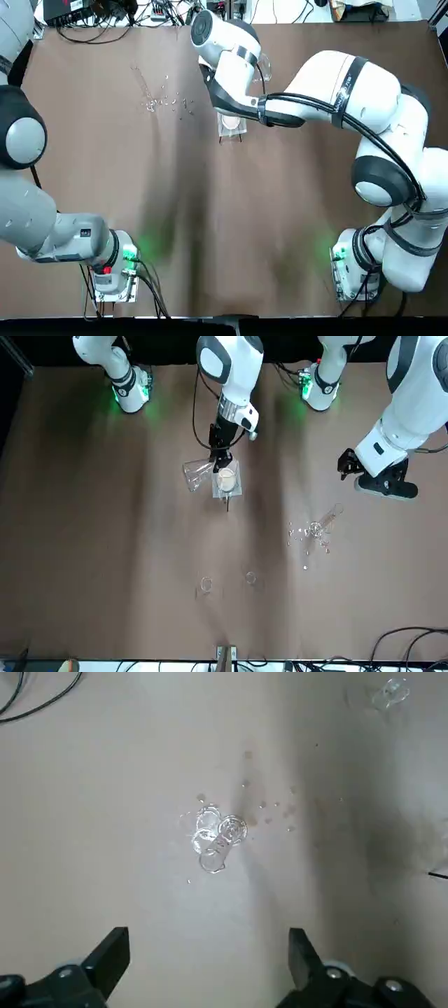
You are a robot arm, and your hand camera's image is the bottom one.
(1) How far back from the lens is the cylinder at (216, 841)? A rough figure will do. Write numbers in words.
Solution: five hundred seventy-two millimetres
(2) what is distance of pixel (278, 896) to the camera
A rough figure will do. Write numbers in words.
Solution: five hundred eighty-two millimetres
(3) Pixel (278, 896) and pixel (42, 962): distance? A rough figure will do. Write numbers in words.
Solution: six hundred twenty-five millimetres
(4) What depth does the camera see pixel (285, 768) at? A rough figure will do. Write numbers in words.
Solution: five hundred twenty-five millimetres
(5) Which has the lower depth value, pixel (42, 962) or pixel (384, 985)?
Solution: pixel (384, 985)
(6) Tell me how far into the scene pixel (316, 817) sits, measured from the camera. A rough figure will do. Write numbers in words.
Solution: five hundred thirty-nine millimetres
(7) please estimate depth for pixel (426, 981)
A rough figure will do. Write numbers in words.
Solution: five hundred eighty-six millimetres
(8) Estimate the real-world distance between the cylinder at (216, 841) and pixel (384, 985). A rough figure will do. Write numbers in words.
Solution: four hundred ninety millimetres
